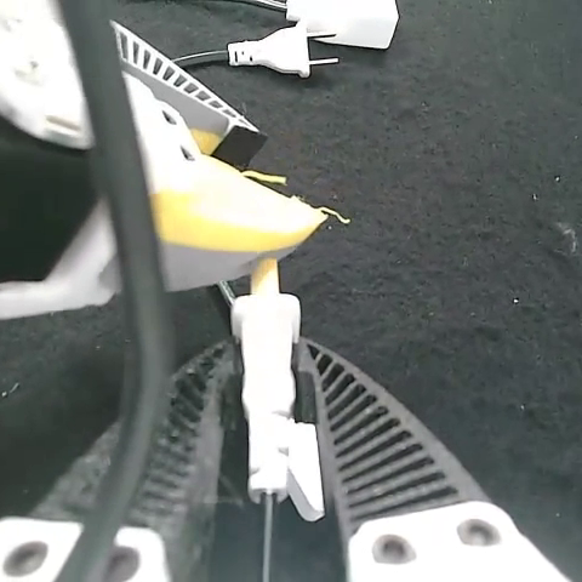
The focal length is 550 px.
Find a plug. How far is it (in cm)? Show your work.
Location: (284, 51)
Edge pixels: (275, 33), (287, 73)
Size in pixels = sqrt((287 - 275)**2 + (73 - 33)**2) = 42 px
Physical size ~ 2.0 cm
Depth = focal length * physical size / size in pixels = 550 * 2.0 / 42 = 26.2 cm
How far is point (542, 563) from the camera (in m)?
0.072
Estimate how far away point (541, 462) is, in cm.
19.6
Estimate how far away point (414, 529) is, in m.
0.077
